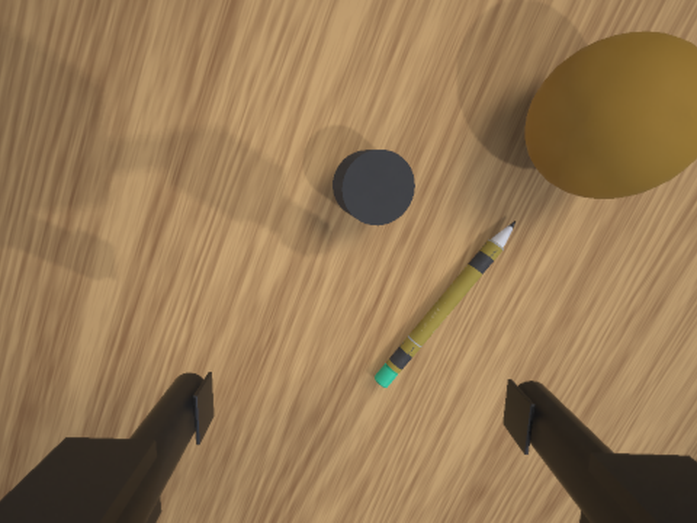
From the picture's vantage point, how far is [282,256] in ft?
0.647

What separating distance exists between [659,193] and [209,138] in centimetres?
24.5

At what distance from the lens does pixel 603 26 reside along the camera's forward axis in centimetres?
20.4

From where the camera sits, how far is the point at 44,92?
156 mm

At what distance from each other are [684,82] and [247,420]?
0.787ft

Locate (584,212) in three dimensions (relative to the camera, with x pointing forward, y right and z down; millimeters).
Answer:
(229, 128, -27)

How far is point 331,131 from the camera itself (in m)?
0.187

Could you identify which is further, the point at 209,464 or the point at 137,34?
the point at 209,464

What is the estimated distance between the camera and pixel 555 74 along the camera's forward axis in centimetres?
17.3

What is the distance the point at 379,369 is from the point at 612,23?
210mm

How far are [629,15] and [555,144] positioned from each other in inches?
3.78

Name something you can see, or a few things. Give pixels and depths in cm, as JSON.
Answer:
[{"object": "ball", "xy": [623, 115], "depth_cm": 15.2}, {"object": "cap", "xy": [373, 186], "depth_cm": 17.4}, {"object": "pen", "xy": [443, 307], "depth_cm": 21.5}]

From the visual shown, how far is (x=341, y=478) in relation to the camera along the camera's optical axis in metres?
0.241

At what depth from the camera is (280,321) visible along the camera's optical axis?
0.206m

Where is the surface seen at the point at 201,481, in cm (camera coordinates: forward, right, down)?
(22.0, -8.6, 12.7)

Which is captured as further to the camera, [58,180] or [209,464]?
[209,464]

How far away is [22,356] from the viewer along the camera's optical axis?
0.592ft
